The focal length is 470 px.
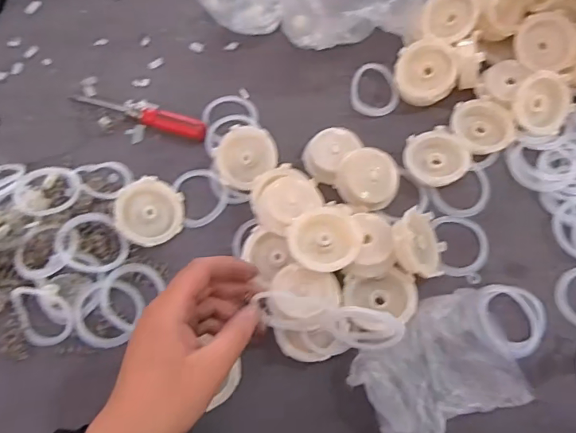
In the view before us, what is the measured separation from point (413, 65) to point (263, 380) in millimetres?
312

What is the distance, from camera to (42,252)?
0.385 meters

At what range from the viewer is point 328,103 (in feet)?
1.501

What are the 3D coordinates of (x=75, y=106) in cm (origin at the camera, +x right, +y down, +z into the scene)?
(-21.0, -10.9, 46.4)

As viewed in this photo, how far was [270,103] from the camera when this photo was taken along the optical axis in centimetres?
46.4

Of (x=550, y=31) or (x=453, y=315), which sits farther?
(x=550, y=31)

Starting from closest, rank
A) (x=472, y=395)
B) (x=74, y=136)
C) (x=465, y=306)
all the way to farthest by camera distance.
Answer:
(x=472, y=395) → (x=465, y=306) → (x=74, y=136)

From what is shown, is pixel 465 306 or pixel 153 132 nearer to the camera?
pixel 465 306

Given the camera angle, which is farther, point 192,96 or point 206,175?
point 192,96

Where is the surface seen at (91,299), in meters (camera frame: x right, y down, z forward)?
(-0.158, 0.067, 0.378)

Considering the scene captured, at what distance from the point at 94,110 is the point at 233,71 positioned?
0.467 ft

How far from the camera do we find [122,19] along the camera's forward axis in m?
0.511

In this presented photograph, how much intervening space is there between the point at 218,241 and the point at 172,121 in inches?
4.88

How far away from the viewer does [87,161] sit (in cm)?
44.0

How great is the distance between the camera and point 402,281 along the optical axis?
1.193 ft

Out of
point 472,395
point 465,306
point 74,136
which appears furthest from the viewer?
point 74,136

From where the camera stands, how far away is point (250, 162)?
41.2 cm

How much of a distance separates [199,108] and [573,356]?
38.4 centimetres

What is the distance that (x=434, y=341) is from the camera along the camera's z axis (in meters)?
0.353

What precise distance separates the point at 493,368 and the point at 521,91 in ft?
0.777

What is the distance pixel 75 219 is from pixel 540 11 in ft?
1.498

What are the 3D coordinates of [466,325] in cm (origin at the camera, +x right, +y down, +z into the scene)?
(13.6, 8.3, 35.8)

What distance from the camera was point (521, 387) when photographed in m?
0.329
